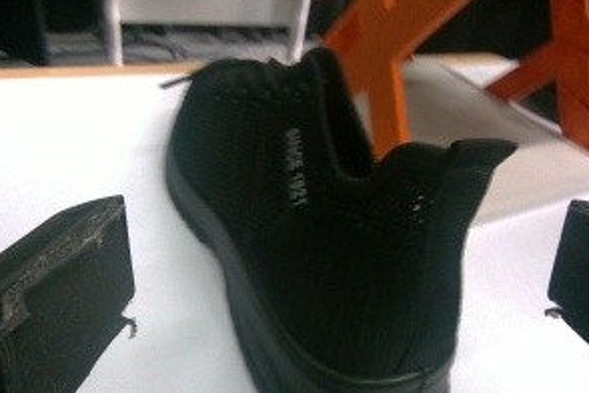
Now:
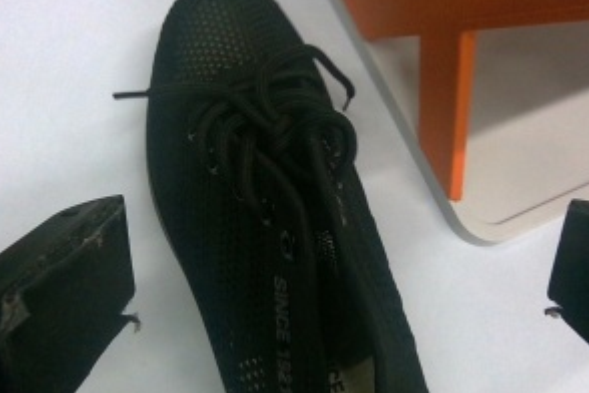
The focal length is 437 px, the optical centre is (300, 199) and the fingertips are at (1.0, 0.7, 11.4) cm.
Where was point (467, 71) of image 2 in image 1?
[401, 99]
